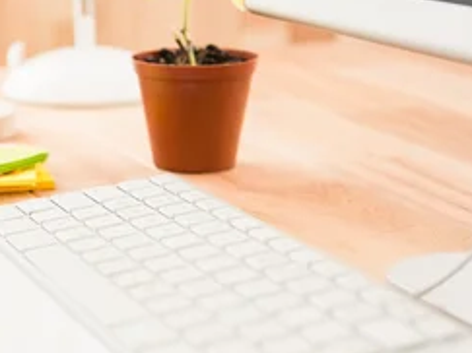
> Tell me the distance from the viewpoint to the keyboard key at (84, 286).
28.2 inches
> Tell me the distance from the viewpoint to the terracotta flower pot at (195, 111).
35.4 inches
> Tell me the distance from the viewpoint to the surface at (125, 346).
26.1 inches
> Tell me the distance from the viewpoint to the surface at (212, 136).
35.7 inches
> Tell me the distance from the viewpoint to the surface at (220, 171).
36.1 inches
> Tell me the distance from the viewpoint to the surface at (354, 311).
26.5 inches
